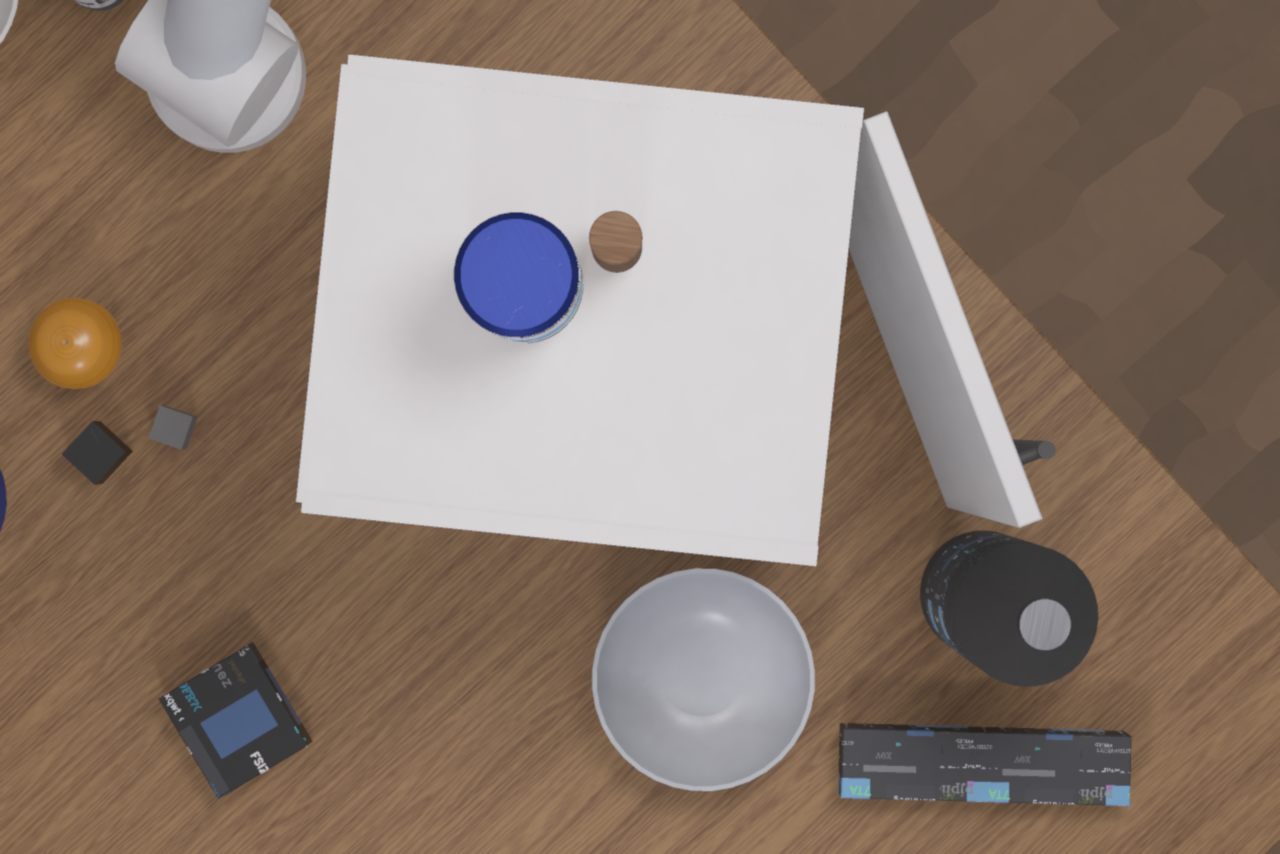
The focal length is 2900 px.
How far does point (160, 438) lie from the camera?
2001mm

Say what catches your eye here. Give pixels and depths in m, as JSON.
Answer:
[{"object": "bowl", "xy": [703, 679], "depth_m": 2.022}, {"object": "box", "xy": [235, 720], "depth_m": 1.998}]

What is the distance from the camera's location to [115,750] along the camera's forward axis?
2026mm

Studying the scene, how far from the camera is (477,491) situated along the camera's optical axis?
1639 millimetres

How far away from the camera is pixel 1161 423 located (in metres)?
2.81

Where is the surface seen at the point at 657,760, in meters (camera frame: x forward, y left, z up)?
(1.996, -0.012, -0.229)

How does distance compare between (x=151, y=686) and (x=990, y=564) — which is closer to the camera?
(x=990, y=564)

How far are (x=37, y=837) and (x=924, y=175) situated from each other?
1.18 meters

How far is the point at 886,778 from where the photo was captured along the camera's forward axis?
1.99m

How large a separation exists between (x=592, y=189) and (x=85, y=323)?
1.598 ft

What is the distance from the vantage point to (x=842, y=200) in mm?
1638

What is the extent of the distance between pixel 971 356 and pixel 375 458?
0.34 m

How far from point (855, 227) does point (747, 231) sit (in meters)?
0.29

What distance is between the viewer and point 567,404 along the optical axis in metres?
1.64

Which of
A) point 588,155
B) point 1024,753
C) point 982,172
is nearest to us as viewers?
point 588,155

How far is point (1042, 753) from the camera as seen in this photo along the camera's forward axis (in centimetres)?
199.0

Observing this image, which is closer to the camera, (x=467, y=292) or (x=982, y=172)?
(x=467, y=292)

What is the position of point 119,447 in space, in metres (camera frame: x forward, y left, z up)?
(1.994, 0.358, -0.014)
